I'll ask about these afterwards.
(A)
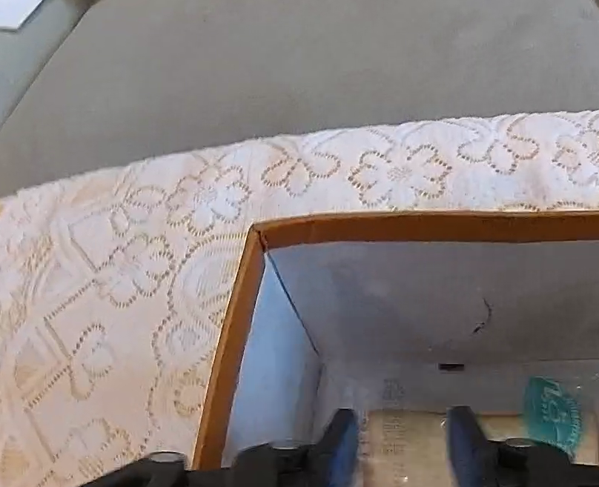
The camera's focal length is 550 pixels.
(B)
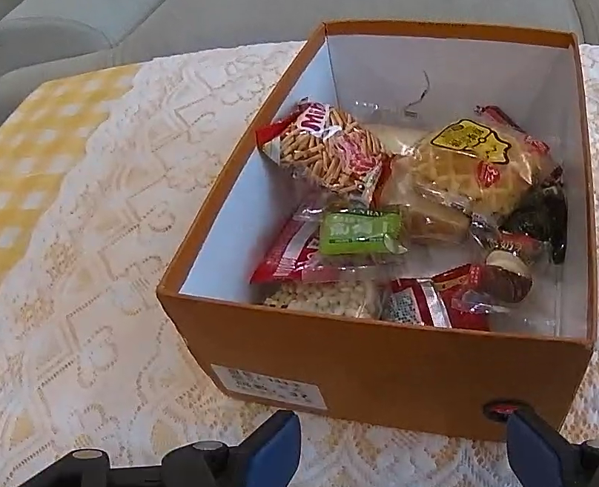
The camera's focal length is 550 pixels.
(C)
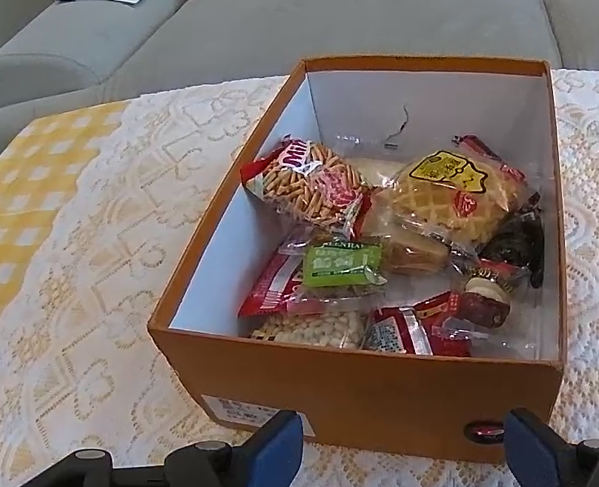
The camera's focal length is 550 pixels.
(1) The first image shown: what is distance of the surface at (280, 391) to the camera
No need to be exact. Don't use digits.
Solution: two hundred twenty-two millimetres
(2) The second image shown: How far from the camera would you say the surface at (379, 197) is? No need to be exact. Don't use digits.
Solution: three hundred seventy-four millimetres
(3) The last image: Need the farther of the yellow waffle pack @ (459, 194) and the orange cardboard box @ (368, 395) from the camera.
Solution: the yellow waffle pack
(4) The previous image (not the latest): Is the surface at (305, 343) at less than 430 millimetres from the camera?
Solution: yes
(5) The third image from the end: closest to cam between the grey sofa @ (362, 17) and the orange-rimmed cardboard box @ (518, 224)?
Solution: the orange-rimmed cardboard box
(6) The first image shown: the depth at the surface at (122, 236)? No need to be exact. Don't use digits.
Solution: three hundred ninety-three millimetres
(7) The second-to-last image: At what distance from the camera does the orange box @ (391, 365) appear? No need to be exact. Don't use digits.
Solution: two hundred fifty-four millimetres
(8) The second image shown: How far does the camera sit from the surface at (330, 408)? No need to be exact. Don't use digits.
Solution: three hundred twelve millimetres
